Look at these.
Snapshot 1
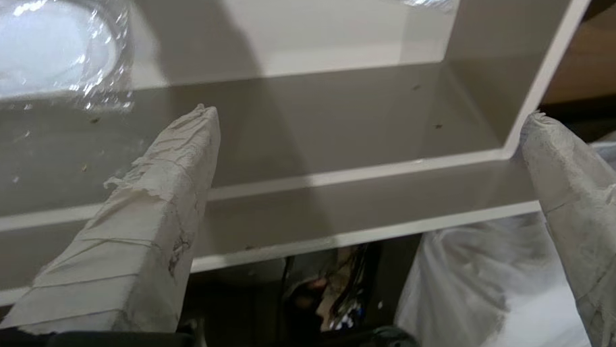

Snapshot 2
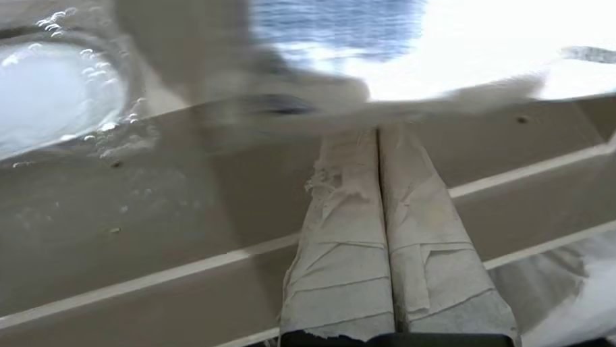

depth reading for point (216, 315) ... 31cm
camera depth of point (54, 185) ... 37cm
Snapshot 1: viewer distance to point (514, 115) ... 39cm
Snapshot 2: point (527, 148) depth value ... 31cm
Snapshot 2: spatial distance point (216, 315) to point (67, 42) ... 21cm
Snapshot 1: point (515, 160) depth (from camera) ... 41cm
